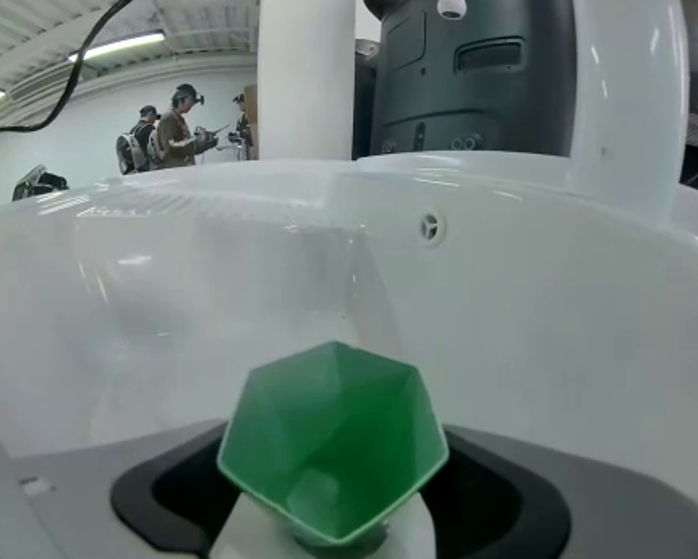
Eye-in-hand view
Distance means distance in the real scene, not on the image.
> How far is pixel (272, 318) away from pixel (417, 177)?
about 181 mm
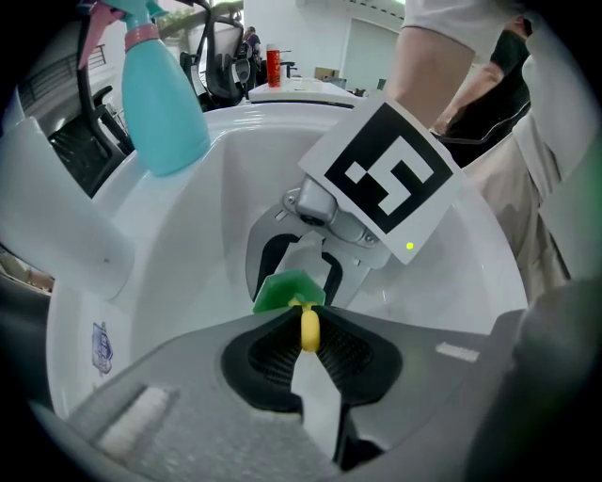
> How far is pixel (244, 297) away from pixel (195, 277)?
about 90 mm
